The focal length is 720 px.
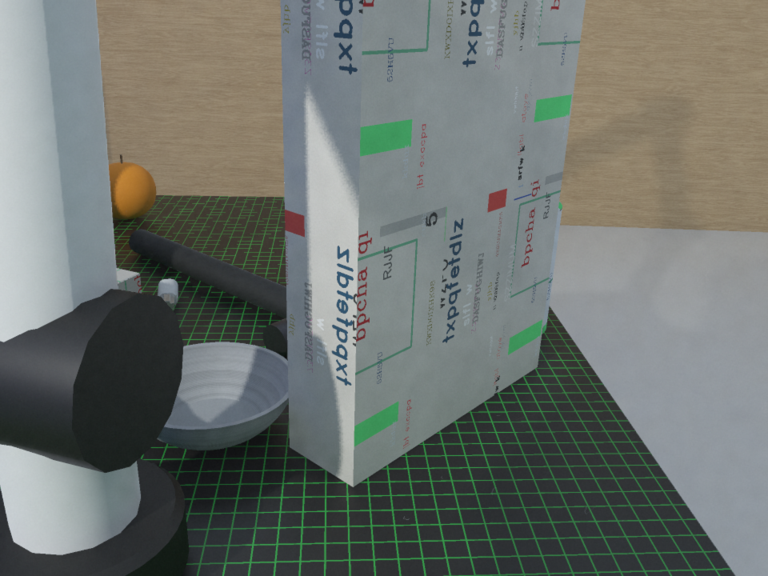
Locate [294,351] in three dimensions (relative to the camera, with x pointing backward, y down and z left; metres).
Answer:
(-0.405, 0.036, 0.050)

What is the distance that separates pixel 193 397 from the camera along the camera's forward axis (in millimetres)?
473

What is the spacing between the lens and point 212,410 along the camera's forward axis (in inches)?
18.25

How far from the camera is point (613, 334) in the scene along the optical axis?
215.9cm

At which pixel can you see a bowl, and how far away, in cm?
(226, 395), 47.8 cm

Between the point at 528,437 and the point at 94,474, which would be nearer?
the point at 94,474

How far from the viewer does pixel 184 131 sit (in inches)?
119.79

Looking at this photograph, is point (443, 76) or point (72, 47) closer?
point (72, 47)

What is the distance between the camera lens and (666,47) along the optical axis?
289.3cm

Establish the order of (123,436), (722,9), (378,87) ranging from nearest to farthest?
(123,436) → (378,87) → (722,9)

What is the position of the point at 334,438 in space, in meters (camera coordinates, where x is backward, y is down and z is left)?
(-0.401, 0.085, 0.028)

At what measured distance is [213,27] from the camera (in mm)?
2882

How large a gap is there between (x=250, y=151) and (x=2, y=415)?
9.553 feet

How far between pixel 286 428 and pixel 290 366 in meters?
0.062

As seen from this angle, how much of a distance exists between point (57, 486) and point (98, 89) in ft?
0.516

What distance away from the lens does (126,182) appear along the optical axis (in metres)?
0.806

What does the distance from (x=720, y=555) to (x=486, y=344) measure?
17.9 cm

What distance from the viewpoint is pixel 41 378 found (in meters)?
0.256
